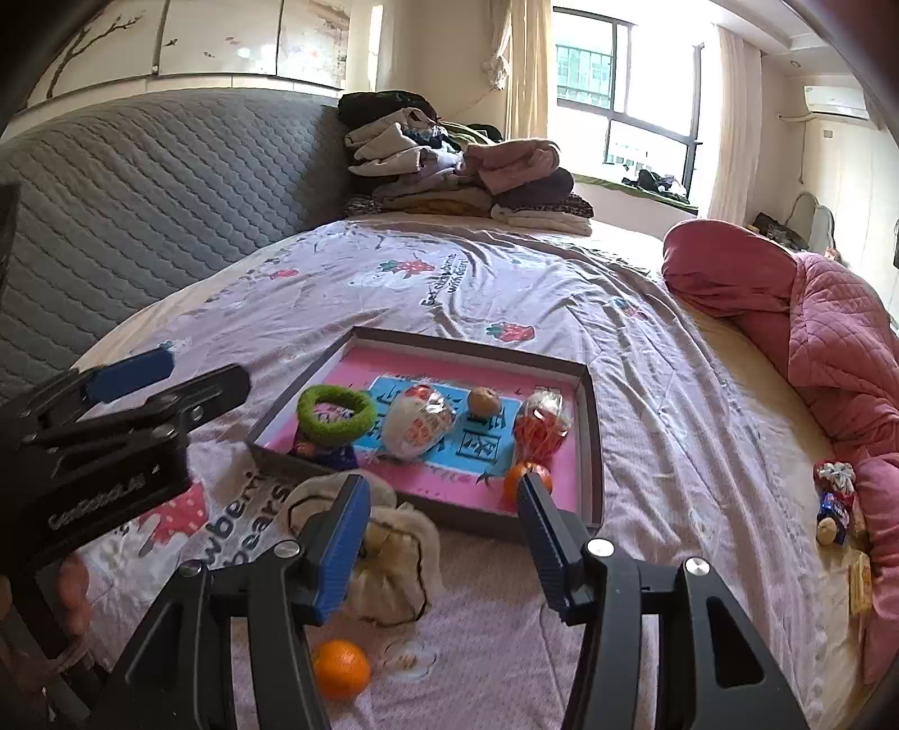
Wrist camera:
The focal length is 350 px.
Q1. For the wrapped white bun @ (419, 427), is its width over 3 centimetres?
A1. yep

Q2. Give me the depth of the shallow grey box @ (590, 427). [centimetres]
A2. 31.6 centimetres

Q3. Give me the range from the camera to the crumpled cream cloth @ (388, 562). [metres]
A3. 0.197 metres

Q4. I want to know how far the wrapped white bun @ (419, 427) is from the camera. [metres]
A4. 0.277 metres

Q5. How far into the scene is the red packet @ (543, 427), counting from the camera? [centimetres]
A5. 27.8 centimetres

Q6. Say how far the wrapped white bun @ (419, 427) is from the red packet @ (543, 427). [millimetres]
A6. 102 millimetres

